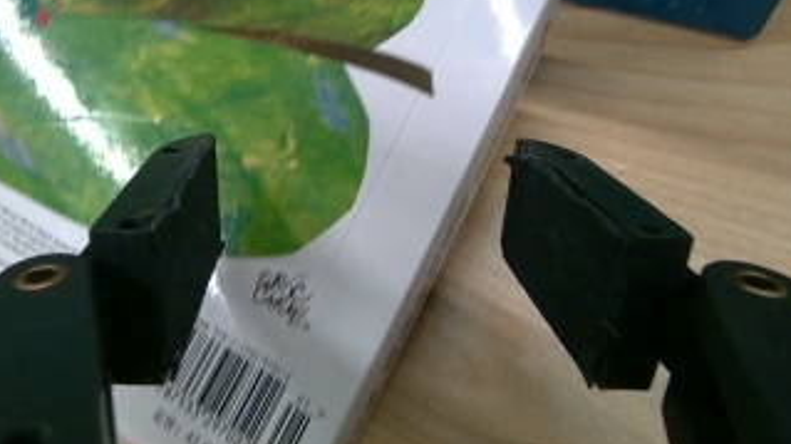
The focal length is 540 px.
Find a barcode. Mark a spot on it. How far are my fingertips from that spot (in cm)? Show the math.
Where the fingertips would meet: pixel (361, 200), depth ≈ 11.2 cm
Barcode: pixel (226, 388), depth ≈ 10.5 cm
Ahead = object depth − fingertip depth = 10.5 − 11.2 = -0.7 cm
Right of the fingertips ≈ -2.7 cm
Down from the fingertips ≈ 3.6 cm
Straight-line distance = √(ahead² + right² + down²) = √((-0.7)² + (-2.7)² + 3.6²) = 4.6 cm
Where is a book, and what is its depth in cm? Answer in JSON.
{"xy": [110, 8], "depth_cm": 11.2}
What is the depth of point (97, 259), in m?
0.07
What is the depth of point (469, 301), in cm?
12.3
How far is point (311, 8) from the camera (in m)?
0.11
